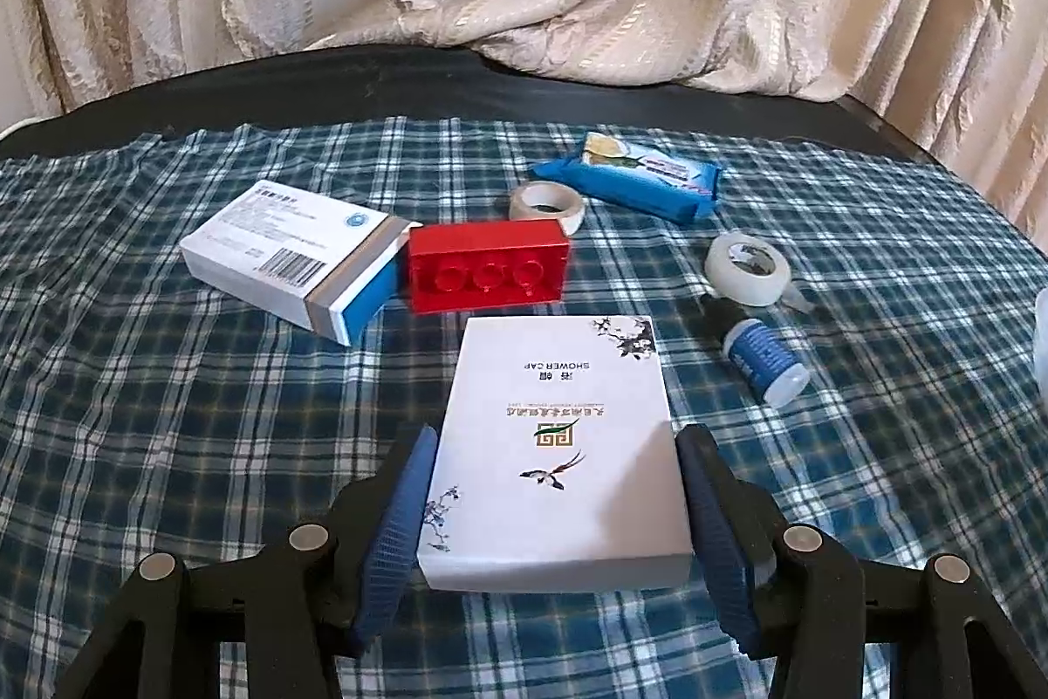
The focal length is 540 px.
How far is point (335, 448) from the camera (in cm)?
16.7
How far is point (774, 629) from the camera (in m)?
0.06
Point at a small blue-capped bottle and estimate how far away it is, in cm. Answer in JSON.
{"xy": [771, 369], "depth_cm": 19.7}
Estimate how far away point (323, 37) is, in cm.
41.9
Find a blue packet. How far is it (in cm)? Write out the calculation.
Location: (612, 167)
Edge pixels: (565, 157), (715, 198)
Size in pixels = √((715 − 565)² + (198 − 157)²) = 156 px
Real size ≈ 8.8 cm
Distance = focal length × real size / size in pixels = 540 × 8.8 / 156 = 30.5 cm
